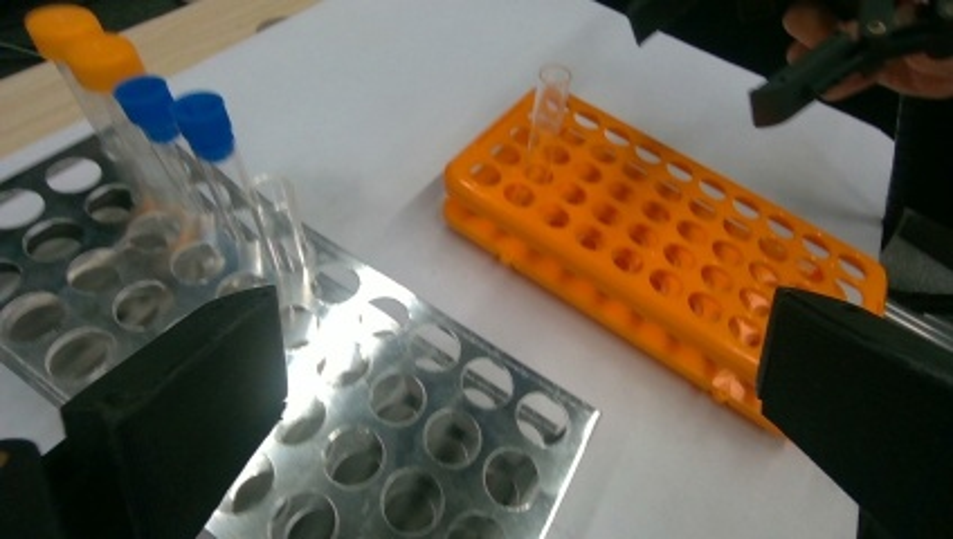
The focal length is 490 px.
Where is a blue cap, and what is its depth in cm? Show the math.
Pixel: (201, 111)
Endpoints: (184, 137), (229, 115)
Apparent size = √((229 − 184)² + (137 − 115)²) = 50 px
True size ≈ 1.5 cm
Distance from the camera = focal length × true size ÷ apparent size = 490 × 1.5 ÷ 50 = 14.7 cm
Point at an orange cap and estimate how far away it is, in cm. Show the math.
Pixel: (104, 61)
Endpoints: (76, 78), (131, 43)
Apparent size = √((131 − 76)² + (78 − 43)²) = 65 px
True size ≈ 2.1 cm
Distance from the camera = focal length × true size ÷ apparent size = 490 × 2.1 ÷ 65 = 15.8 cm
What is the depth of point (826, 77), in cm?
20.0
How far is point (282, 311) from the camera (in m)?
0.180
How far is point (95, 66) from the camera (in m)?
0.161
